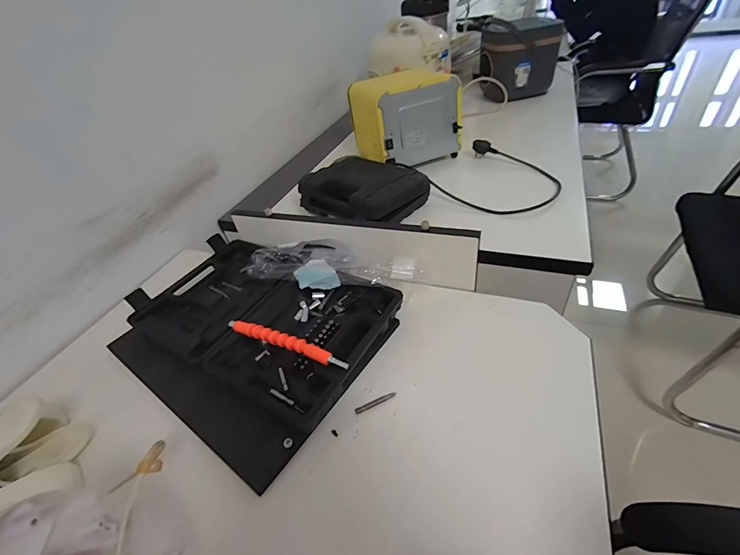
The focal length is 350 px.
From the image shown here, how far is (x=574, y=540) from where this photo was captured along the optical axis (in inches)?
11.10

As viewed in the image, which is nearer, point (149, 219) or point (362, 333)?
point (362, 333)

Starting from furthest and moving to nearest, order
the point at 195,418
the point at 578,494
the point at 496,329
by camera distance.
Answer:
the point at 496,329 > the point at 195,418 > the point at 578,494

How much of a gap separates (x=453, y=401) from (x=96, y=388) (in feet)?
1.437

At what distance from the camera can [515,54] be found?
93.2 centimetres

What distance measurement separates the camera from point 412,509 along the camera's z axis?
0.328m

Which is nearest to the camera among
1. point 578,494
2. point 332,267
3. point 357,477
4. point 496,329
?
point 578,494

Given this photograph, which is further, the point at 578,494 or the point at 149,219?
the point at 149,219

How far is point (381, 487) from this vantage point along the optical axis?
13.53 inches

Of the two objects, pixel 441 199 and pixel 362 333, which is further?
pixel 441 199

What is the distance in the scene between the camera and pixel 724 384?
1057mm

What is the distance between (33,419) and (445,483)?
0.412m

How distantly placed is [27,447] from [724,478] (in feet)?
4.719

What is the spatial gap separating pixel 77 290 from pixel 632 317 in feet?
5.359

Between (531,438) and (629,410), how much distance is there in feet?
3.259

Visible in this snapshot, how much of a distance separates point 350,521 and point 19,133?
0.645 metres

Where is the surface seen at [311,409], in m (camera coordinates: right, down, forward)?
(-0.060, 0.136, 0.365)

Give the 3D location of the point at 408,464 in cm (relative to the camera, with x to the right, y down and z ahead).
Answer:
(3.8, 18.6, 35.1)

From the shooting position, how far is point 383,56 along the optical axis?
91.6 cm

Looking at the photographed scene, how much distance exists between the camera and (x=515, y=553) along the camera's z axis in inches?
11.16

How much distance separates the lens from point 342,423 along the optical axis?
37.7cm

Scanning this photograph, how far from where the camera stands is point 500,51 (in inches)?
37.19

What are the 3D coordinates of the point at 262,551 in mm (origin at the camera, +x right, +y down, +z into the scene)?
(-91, 233, 302)
